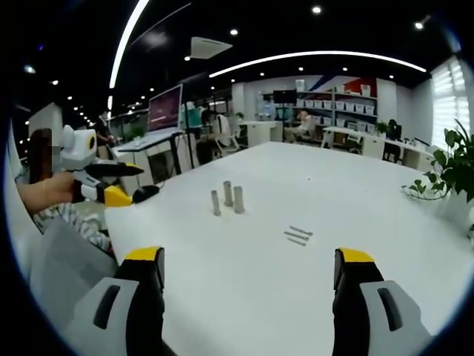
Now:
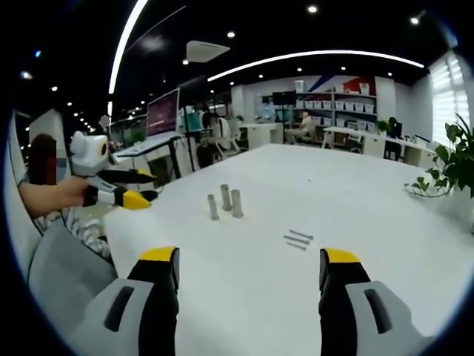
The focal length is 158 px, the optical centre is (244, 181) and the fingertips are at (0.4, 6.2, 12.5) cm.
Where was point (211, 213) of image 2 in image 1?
[214, 208]
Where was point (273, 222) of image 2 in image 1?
[274, 218]
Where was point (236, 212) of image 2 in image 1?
[238, 208]
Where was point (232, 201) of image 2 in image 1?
[235, 197]
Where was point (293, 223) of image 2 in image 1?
[293, 220]
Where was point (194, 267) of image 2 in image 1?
[196, 261]
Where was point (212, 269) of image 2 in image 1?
[214, 264]
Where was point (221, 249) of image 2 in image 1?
[223, 244]
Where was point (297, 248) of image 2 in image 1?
[297, 244]
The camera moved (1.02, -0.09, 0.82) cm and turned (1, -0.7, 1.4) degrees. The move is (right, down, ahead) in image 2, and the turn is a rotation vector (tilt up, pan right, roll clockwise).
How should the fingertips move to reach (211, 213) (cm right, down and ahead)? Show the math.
Same point in image 1: (214, 208)
Lens distortion: small
Without the rotation = (214, 208) rotated by (-1, 0.7, -1.4) degrees = (217, 211)
Shift in x = 217 - 211 = 6 px, too small to triangulate
Estimated depth ≈ 36.7 cm
Right of the camera ≈ -7.9 cm
Down from the camera ≈ 7.6 cm
From the fingertips = (right, down, depth) - fingertips = (-7.9, 7.6, 36.7) - (0.4, 6.2, 12.5) = (-8.3, 1.4, 24.2) cm
Would the fingertips close on that exact spot? no
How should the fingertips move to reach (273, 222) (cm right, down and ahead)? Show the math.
Same point in image 1: (274, 218)
Lens distortion: small
Without the rotation = (274, 218) rotated by (-1, 0.7, -1.4) degrees = (277, 220)
Shift in x = 277 - 273 = 4 px, too small to triangulate
Estimated depth ≈ 34.2 cm
Right of the camera ≈ 6.6 cm
Down from the camera ≈ 9.2 cm
From the fingertips = (right, down, depth) - fingertips = (6.6, 9.2, 34.2) - (0.4, 6.2, 12.5) = (6.2, 3.0, 21.7) cm
Would the fingertips close on that exact spot? no
